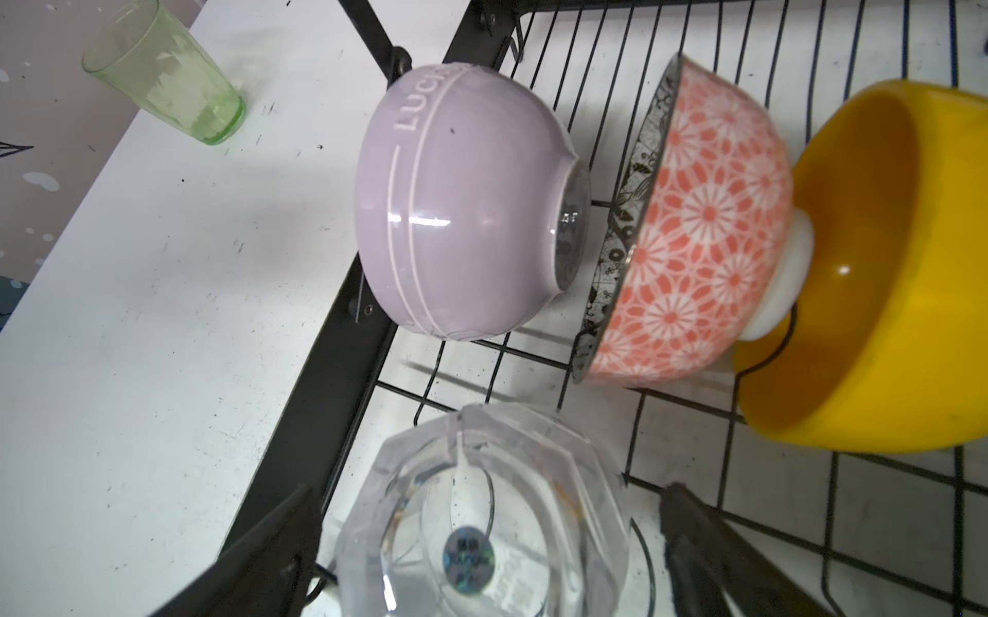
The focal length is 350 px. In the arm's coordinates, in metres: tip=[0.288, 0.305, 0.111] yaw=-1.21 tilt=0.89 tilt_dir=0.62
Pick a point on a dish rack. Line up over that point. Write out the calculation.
Dish rack: pixel (872, 528)
Going straight down, the gripper lands at: (488, 501)
Gap right in the image ≈ 0.133 m
Gap up in the image ≈ -0.016 m
Image right, in the arm's axes = (cos(yaw), sin(yaw)) = (cos(-1.21), sin(-1.21)) = (0.353, -0.936)
Image up, in the arm's axes = (-sin(yaw), cos(yaw)) = (0.936, 0.353)
Move = gap right × image right + gap up × image up = 0.133 × (0.353, -0.936) + (-0.016) × (0.936, 0.353) = (0.032, -0.130) m
New position = tip + move = (0.288, 0.305) + (0.032, -0.130) = (0.320, 0.175) m
Length of the move = √(0.032² + (-0.130)²) = 0.134 m
Lined up before moving (within 0.02 m)? 0.134 ≥ 0.02, so no
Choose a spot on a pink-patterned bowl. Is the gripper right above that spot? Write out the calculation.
Pink-patterned bowl: pixel (701, 211)
Going straight down, the gripper lands at: (488, 501)
Gap right in the image ≈ 0.061 m
Gap up in the image ≈ 0.065 m
Image right, in the arm's axes = (cos(yaw), sin(yaw)) = (cos(-1.21), sin(-1.21)) = (0.353, -0.936)
Image up, in the arm's axes = (-sin(yaw), cos(yaw)) = (0.936, 0.353)
Move = gap right × image right + gap up × image up = 0.061 × (0.353, -0.936) + 0.065 × (0.936, 0.353) = (0.082, -0.034) m
New position = tip + move = (0.288, 0.305) + (0.082, -0.034) = (0.370, 0.271) m
Length of the move = √(0.082² + (-0.034)²) = 0.089 m
Lined up (within 0.02 m)? 0.089 ≥ 0.02, so no
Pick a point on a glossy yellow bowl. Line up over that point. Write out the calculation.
Glossy yellow bowl: pixel (876, 382)
Going straight down, the gripper lands at: (488, 501)
Gap right in the image ≈ 0.094 m
Gap up in the image ≈ 0.026 m
Image right, in the arm's axes = (cos(yaw), sin(yaw)) = (cos(-1.21), sin(-1.21)) = (0.353, -0.936)
Image up, in the arm's axes = (-sin(yaw), cos(yaw)) = (0.936, 0.353)
Move = gap right × image right + gap up × image up = 0.094 × (0.353, -0.936) + 0.026 × (0.936, 0.353) = (0.058, -0.079) m
New position = tip + move = (0.288, 0.305) + (0.058, -0.079) = (0.346, 0.226) m
Length of the move = √(0.058² + (-0.079)²) = 0.098 m
Lined up before moving (within 0.02 m)? 0.098 ≥ 0.02, so no
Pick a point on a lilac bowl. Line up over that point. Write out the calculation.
Lilac bowl: pixel (471, 172)
Going straight down, the gripper lands at: (488, 501)
Gap right in the image ≈ 0.000 m
Gap up in the image ≈ 0.090 m
Image right, in the arm's axes = (cos(yaw), sin(yaw)) = (cos(-1.21), sin(-1.21)) = (0.353, -0.936)
Image up, in the arm's axes = (-sin(yaw), cos(yaw)) = (0.936, 0.353)
Move = gap right × image right + gap up × image up = 0.000 × (0.353, -0.936) + 0.090 × (0.936, 0.353) = (0.084, 0.032) m
New position = tip + move = (0.288, 0.305) + (0.084, 0.032) = (0.372, 0.337) m
Length of the move = √(0.084² + 0.032²) = 0.090 m
Lined up before moving (within 0.02 m)? 0.090 ≥ 0.02, so no
